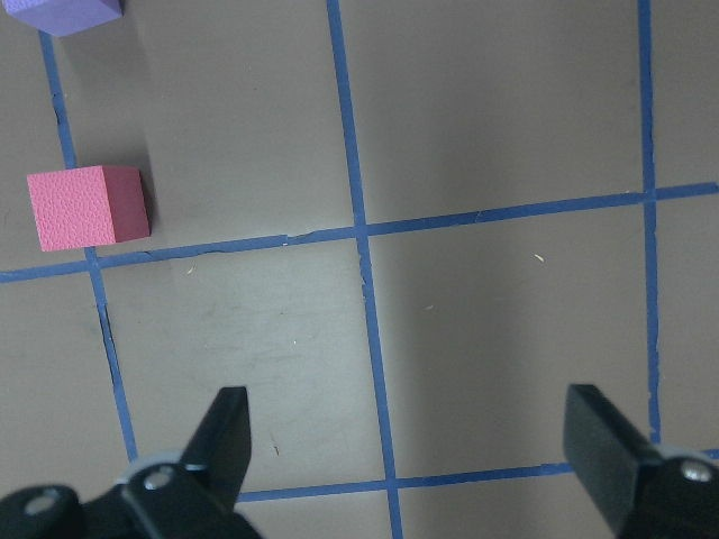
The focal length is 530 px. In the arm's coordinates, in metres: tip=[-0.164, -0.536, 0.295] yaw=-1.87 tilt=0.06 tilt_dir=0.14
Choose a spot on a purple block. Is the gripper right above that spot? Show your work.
Purple block: at (48, 19)
Going straight down, the gripper lands at: (398, 260)
Error right in the image ~ -0.261 m
Error up in the image ~ 0.191 m
Image right, in the arm's axes = (cos(yaw), sin(yaw)) = (cos(-1.87), sin(-1.87)) = (-0.295, -0.956)
Image up, in the arm's axes = (-sin(yaw), cos(yaw)) = (0.956, -0.295)
Move = error right * image right + error up * image up = -0.261 * (-0.295, -0.956) + 0.191 * (0.956, -0.295) = (0.260, 0.193) m
Target = tip + move = (-0.164, -0.536) + (0.260, 0.193) = (0.096, -0.343) m
Distance to move = sqrt(0.260**2 + 0.193**2) = 0.324 m
Lined up (within 0.02 m)? 0.324 >= 0.02, so no
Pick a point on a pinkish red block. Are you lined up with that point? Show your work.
Pinkish red block: at (88, 207)
Going straight down, the gripper lands at: (398, 260)
Error right in the image ~ -0.232 m
Error up in the image ~ 0.051 m
Image right, in the arm's axes = (cos(yaw), sin(yaw)) = (cos(-1.87), sin(-1.87)) = (-0.295, -0.956)
Image up, in the arm's axes = (-sin(yaw), cos(yaw)) = (0.956, -0.295)
Move = error right * image right + error up * image up = -0.232 * (-0.295, -0.956) + 0.051 * (0.956, -0.295) = (0.117, 0.207) m
Target = tip + move = (-0.164, -0.536) + (0.117, 0.207) = (-0.047, -0.329) m
Distance to move = sqrt(0.117**2 + 0.207**2) = 0.238 m
Lined up (within 0.02 m)? 0.238 >= 0.02, so no
